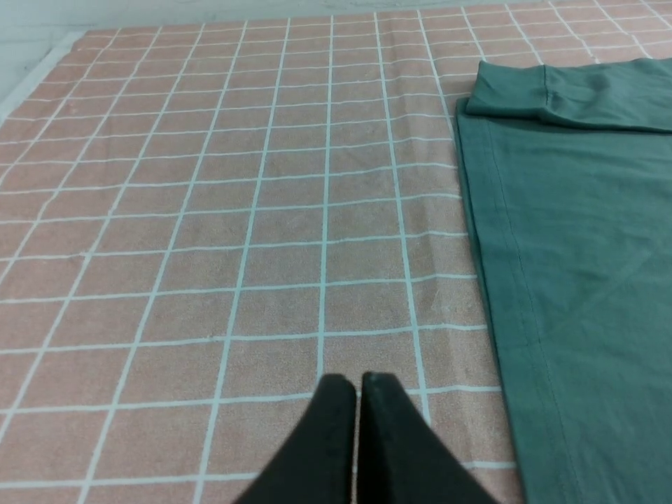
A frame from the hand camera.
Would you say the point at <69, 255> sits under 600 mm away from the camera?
Yep.
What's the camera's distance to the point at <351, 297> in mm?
The camera is 336 mm from the point at <351, 297>.
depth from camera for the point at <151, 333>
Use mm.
It's roughly 327 mm from the lens.
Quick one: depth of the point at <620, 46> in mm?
It's 582 mm away.
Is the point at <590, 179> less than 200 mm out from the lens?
Nope.
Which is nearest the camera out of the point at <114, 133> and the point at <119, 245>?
The point at <119, 245>.
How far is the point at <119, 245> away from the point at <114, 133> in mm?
They're about 159 mm apart.
